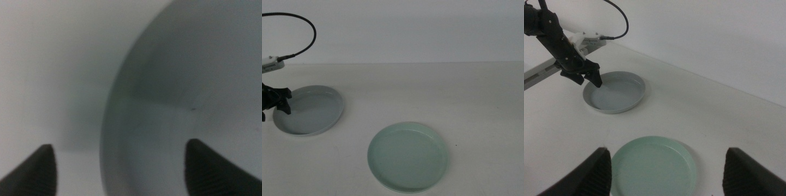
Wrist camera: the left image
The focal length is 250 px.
How long would a straight line from pixel (189, 186) to the bowl at (186, 82) be (cm)? 6
I'm trying to tell which is farther from the camera, pixel (142, 14) or pixel (189, 186). pixel (142, 14)
So how far away from us is the bowl at (186, 82) in this picture (cm)? 15
Find out if pixel (178, 150) is farther than 30 cm from the camera
Yes or no? No
What is the distance between pixel (178, 150) and pixel (186, 173), measured point to point (cm)? 3
Answer this for the image: pixel (259, 129) closer to the camera than pixel (186, 173)? Yes or no? No
In this picture, how far from the camera is pixel (186, 45) (cm)? 15
What's the z-distance of pixel (253, 33) from the camera (cm)? 16
